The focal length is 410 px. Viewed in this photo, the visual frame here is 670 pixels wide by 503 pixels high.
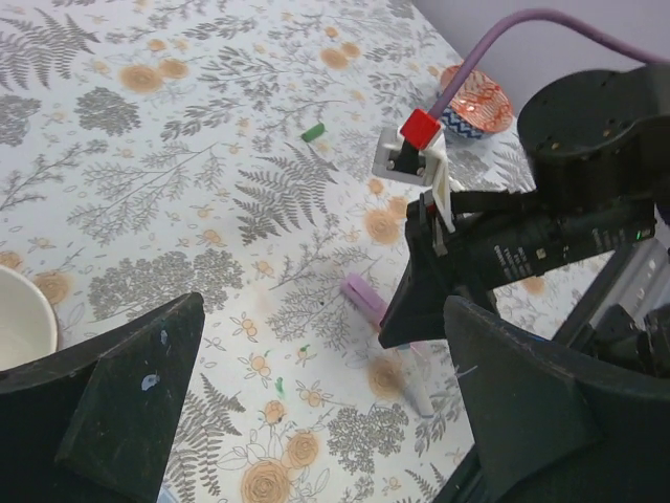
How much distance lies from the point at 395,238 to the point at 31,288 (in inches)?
13.81

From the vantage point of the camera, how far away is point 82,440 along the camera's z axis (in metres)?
0.077

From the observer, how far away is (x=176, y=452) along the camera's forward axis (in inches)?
12.49

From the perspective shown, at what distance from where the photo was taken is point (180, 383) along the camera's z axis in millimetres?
128

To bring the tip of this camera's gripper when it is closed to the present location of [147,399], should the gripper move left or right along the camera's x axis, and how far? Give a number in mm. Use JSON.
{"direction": "left", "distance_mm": 45}

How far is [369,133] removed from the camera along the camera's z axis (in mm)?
538

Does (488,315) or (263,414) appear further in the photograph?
(263,414)

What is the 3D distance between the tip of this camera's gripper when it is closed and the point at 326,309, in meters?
0.265

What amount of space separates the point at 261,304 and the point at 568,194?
269mm

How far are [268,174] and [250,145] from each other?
0.041 meters

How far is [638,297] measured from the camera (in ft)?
1.968

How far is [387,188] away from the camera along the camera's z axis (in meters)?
0.510

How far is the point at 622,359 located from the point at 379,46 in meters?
0.534

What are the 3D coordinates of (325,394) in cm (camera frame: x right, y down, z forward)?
(-0.2, 12.8, 37.7)

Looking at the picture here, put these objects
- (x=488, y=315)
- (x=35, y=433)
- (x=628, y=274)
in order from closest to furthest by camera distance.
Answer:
(x=35, y=433), (x=488, y=315), (x=628, y=274)

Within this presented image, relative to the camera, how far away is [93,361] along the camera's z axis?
0.280ft

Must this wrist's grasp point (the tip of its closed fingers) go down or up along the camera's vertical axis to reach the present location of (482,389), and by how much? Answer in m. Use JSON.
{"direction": "down", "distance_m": 0.020}

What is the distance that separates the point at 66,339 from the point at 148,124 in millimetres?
230

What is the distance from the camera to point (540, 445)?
0.273ft

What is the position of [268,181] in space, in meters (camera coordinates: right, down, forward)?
(-0.064, -0.080, 0.451)

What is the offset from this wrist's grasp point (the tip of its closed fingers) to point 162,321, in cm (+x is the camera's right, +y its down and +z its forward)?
(-4.5, 0.1, -3.4)

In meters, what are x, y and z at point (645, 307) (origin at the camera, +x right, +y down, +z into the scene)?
(0.468, 0.077, 0.596)

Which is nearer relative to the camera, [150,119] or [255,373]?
[255,373]

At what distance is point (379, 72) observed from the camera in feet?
1.957

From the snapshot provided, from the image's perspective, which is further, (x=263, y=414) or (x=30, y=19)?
(x=30, y=19)

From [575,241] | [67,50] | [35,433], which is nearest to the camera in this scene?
[35,433]

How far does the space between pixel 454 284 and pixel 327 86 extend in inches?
14.54
